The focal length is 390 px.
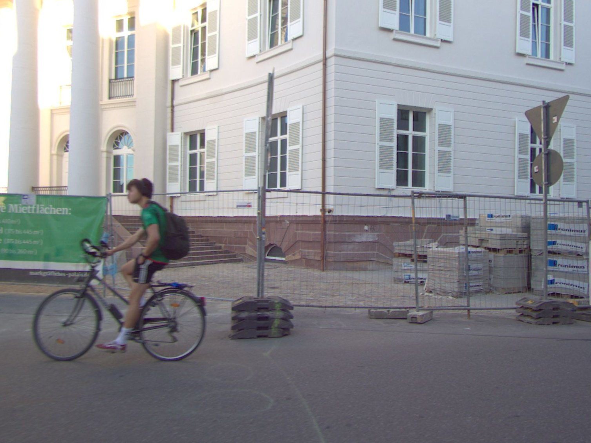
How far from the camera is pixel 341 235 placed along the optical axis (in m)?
12.1

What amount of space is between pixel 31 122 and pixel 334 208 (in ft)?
39.5

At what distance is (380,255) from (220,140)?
782cm

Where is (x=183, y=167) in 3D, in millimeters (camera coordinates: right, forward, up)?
(-4940, 17243, 2292)

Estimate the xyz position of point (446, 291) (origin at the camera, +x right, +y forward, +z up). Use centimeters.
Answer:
(327, 832, -147)

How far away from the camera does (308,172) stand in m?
12.7

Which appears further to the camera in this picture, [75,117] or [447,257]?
[75,117]

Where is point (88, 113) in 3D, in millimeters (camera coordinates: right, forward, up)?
(-7269, 13771, 3650)

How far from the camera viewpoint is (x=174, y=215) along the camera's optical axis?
386 cm

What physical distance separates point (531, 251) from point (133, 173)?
15256 mm

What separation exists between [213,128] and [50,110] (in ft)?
29.6

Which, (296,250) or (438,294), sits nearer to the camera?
(438,294)

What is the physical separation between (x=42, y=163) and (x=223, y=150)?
9735mm

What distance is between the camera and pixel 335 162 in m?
12.0

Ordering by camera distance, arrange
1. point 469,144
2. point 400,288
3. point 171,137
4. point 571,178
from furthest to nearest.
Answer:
point 171,137 > point 571,178 > point 469,144 > point 400,288

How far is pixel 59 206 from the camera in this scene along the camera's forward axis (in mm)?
7915

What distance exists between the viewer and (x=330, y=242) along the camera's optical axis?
12043 millimetres

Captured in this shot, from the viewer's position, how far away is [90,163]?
1381 centimetres

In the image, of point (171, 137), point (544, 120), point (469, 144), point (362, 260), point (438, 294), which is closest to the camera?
point (544, 120)

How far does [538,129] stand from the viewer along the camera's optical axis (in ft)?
20.6

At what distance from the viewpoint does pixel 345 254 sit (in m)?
12.1

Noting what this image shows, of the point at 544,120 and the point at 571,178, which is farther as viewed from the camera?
the point at 571,178

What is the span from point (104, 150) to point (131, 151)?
1.64 m
